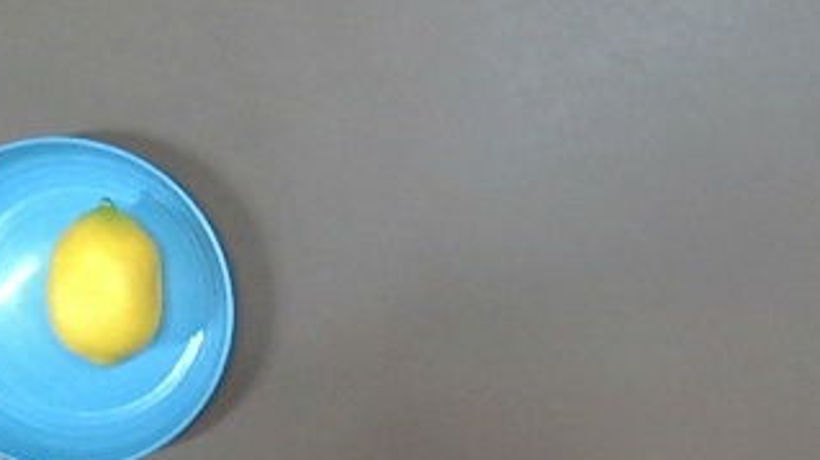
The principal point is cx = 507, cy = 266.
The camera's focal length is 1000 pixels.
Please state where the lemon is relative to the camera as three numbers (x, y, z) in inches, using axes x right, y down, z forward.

(-8.5, 0.4, 21.3)

